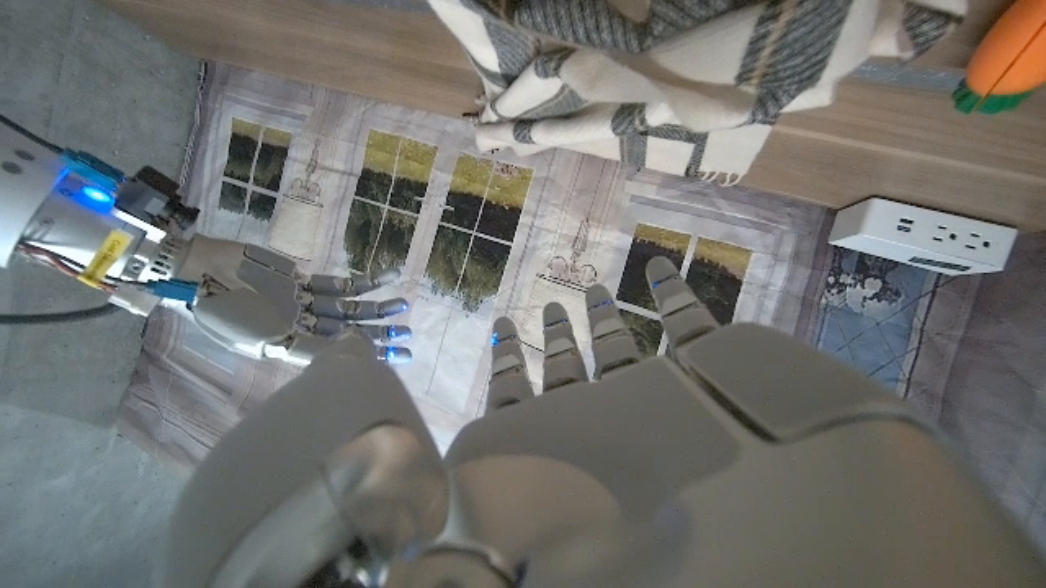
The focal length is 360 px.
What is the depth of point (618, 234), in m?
0.587
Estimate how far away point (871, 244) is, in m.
0.458
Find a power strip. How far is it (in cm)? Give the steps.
Position in the image: (876, 226)
Edge pixels: (916, 265), (928, 209)
Apparent span = sqrt((928 - 916)^2 + (265 - 209)^2) = 57 px
True span ≈ 6.7 cm
Depth = focal length * true span / apparent span = 360 * 6.7 / 57 = 42.3 cm
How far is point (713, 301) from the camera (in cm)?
54.3
